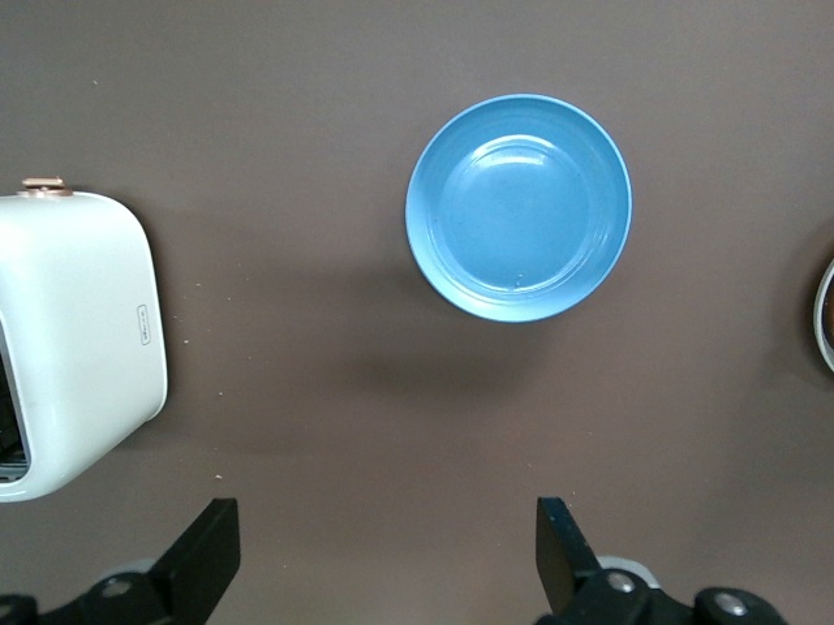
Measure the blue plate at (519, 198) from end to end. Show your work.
Actual span ~ 19.7 cm
Edges: (519, 95), (519, 320)
Apparent span = 320 - 95 = 225 px
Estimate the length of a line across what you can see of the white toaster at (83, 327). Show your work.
Actual span ~ 23.4 cm
Edges: (83, 193), (83, 470)
Apparent span = 470 - 193 = 277 px
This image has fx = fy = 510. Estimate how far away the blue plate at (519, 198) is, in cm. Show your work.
Distance from the camera = focal length * actual span / apparent span = 510 * 19.7 / 225 = 44.7 cm
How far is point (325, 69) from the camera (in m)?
0.440
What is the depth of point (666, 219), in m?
0.468
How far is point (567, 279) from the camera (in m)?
0.471
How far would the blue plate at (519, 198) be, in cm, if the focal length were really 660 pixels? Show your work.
Distance from the camera = focal length * actual span / apparent span = 660 * 19.7 / 225 = 57.8 cm
